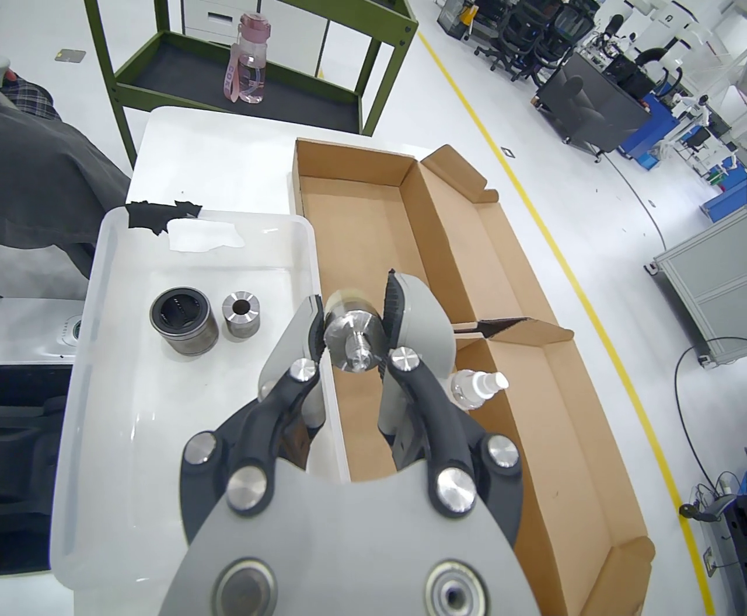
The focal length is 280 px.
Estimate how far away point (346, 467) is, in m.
0.22
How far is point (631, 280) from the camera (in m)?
2.01
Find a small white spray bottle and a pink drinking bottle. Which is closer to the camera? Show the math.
Small white spray bottle: pixel (474, 385), depth ≈ 26.6 cm
Pink drinking bottle: pixel (248, 58), depth ≈ 71.1 cm
Compare the depths: 26.6 < 71.1
Closer: small white spray bottle
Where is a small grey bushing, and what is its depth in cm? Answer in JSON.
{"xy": [242, 314], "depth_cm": 31.1}
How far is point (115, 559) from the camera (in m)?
0.22
